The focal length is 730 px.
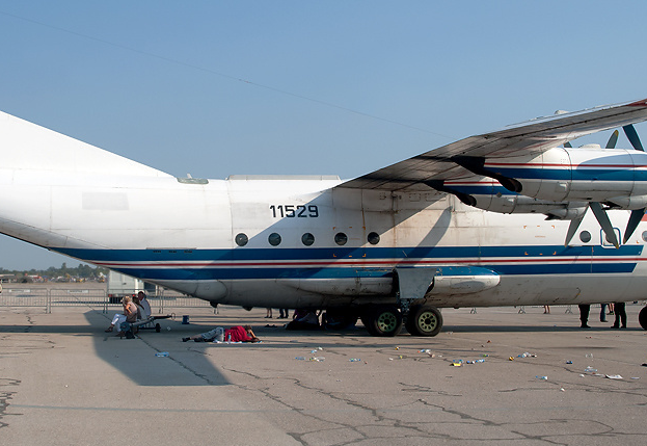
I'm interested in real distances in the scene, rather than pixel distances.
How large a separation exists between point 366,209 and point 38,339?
8946 millimetres

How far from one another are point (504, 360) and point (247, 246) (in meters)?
7.22

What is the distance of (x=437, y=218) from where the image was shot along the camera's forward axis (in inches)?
778

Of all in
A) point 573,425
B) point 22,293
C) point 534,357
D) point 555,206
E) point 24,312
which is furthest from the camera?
point 22,293

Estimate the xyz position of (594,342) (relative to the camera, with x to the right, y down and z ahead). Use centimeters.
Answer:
(655, 290, 1808)

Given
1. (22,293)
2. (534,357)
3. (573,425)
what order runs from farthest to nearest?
(22,293), (534,357), (573,425)

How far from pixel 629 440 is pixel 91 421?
556cm

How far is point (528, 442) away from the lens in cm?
716

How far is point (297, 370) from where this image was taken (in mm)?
12346

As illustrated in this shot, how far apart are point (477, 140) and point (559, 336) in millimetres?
7394

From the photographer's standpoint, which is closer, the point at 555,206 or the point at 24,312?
the point at 555,206

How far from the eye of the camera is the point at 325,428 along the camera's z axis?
25.3ft

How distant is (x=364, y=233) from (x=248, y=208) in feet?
10.2

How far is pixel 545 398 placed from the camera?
975 centimetres

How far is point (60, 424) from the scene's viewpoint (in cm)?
763

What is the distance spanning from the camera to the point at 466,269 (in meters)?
19.4

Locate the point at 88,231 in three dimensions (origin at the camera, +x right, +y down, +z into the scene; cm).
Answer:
(-571, 21, 1731)

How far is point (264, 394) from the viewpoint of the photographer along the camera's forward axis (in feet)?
32.3

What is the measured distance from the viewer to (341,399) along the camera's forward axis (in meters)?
9.54

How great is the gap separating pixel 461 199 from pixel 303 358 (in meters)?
6.18

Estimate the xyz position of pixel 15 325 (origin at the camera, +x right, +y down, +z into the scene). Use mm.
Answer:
(-9641, 3220, 22126)

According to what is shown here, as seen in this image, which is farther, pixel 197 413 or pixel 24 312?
pixel 24 312

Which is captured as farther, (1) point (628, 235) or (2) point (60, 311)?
(2) point (60, 311)
